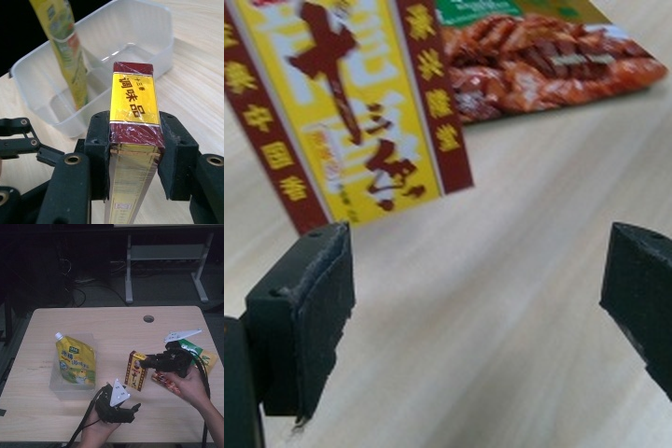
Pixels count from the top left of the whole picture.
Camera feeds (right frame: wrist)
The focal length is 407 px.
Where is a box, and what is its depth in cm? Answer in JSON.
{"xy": [329, 103], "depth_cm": 13.1}
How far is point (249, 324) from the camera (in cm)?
6.2
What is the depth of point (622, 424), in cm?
14.2
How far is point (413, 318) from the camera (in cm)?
17.0
